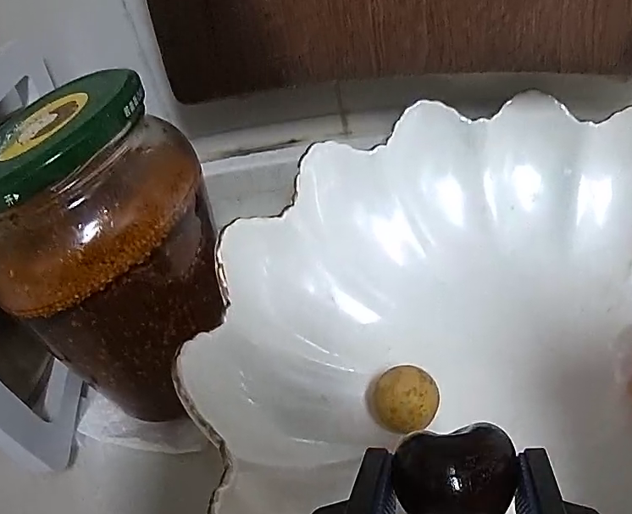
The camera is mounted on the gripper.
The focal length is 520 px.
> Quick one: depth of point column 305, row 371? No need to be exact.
~8 inches.
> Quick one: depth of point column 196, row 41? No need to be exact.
~9 inches.
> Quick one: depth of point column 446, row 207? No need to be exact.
~10 inches.
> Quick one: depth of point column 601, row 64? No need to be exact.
~8 inches.
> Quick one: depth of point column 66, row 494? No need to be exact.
~9 inches.
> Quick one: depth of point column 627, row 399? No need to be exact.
~7 inches.
